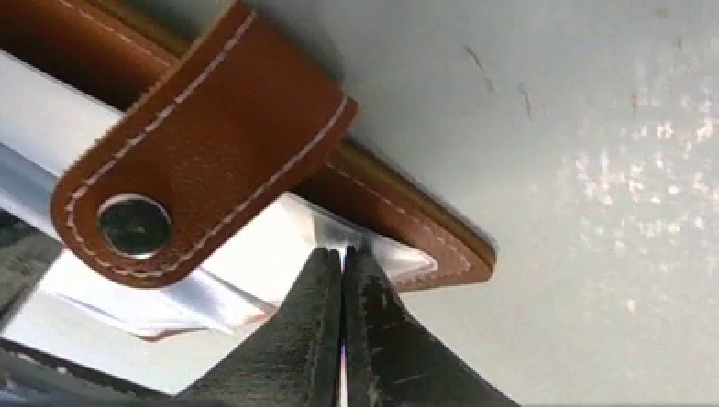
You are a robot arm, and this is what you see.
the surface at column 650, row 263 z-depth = 5 in.
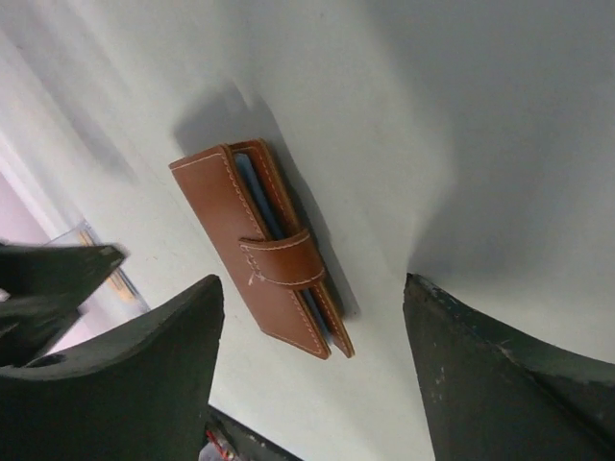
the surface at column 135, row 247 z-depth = 15 in.
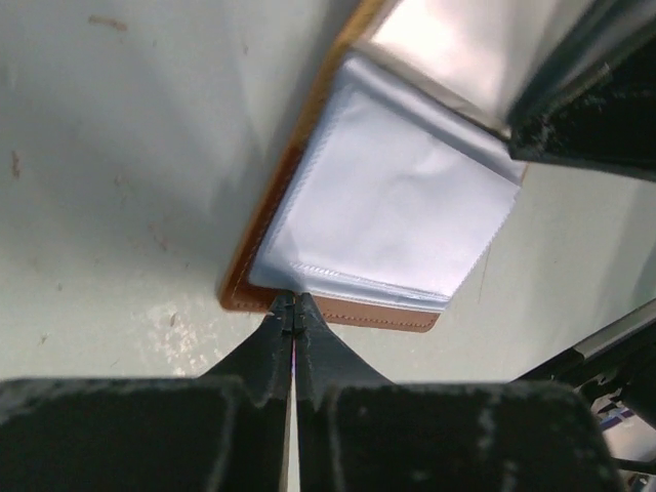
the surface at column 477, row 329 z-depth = 9 in.
